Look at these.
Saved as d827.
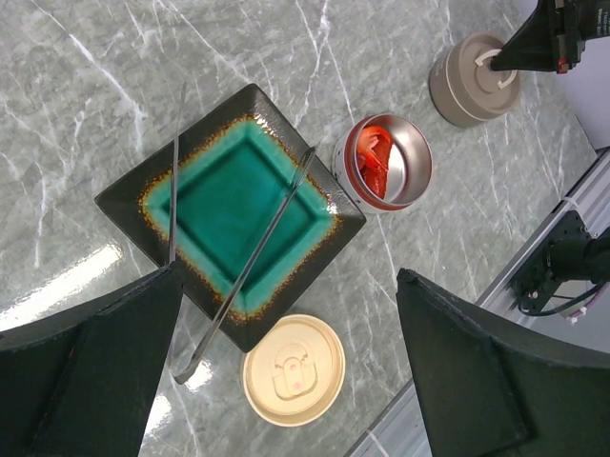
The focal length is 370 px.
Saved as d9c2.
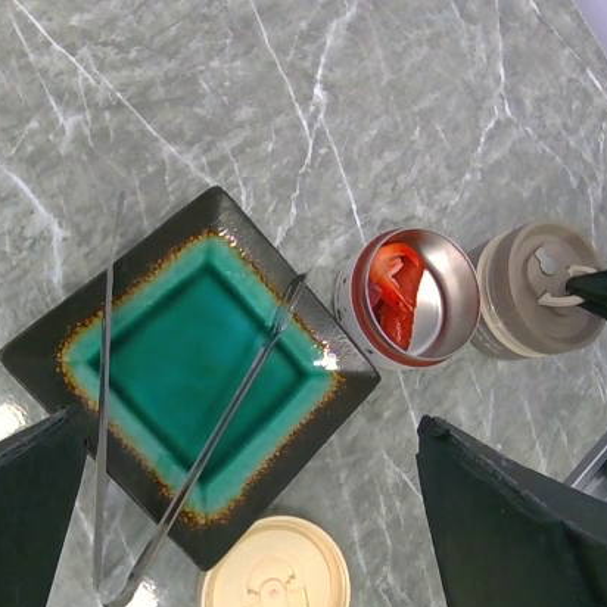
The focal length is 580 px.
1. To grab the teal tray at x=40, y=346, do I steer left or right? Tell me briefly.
Left.
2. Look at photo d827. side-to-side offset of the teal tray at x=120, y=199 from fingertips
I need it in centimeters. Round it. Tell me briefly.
Looks like 17 cm to the left.
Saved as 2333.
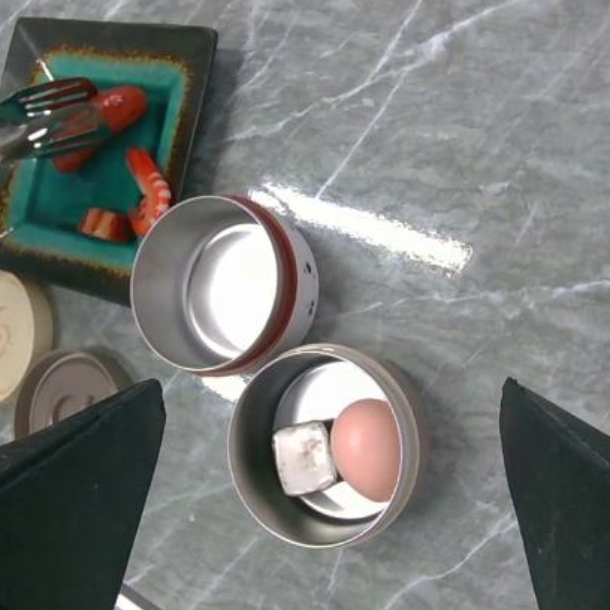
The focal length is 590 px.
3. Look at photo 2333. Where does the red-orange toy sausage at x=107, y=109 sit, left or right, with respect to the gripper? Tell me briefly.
Left.
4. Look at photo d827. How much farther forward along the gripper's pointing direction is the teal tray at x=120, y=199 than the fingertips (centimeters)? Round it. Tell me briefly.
16 cm from the fingertips.
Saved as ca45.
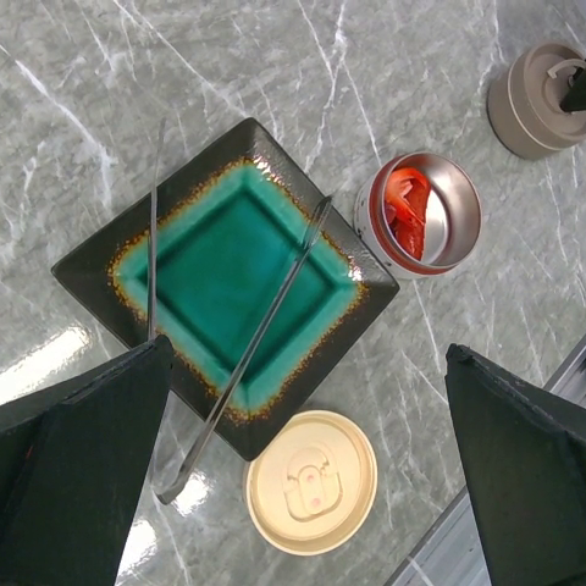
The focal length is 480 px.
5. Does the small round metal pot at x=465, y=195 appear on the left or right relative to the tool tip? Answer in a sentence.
For the small round metal pot at x=465, y=195, it's right.
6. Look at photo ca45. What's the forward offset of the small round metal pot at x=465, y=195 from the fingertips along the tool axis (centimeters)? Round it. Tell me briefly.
29 cm along the approach axis.
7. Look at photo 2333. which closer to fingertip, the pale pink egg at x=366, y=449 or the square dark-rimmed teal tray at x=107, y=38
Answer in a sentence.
The pale pink egg is the nearer one.
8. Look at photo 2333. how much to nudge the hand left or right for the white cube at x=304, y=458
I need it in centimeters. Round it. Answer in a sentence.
That's 2 cm to the left.
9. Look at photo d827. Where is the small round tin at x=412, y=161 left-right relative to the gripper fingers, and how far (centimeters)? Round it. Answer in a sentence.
That's 14 cm to the right.
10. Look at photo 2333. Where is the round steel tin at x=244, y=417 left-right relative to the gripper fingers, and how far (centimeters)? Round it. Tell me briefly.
Best guess: 6 cm to the left.
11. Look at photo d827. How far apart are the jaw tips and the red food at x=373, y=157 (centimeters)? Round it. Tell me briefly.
About 32 cm.
